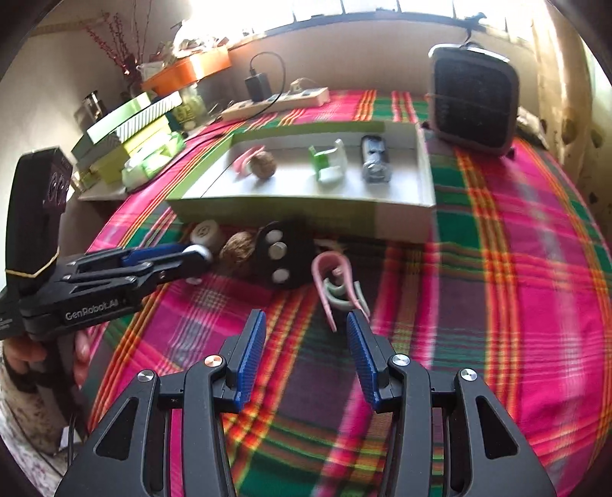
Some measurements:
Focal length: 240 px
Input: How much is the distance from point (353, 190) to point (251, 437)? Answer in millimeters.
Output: around 203 millimeters
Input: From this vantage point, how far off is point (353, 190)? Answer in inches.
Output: around 8.0 inches
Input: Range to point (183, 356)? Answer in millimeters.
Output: around 139 millimeters
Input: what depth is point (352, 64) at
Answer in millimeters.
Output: around 443 millimeters
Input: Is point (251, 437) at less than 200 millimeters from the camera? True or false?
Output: true
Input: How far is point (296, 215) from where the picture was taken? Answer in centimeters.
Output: around 17.0 centimeters
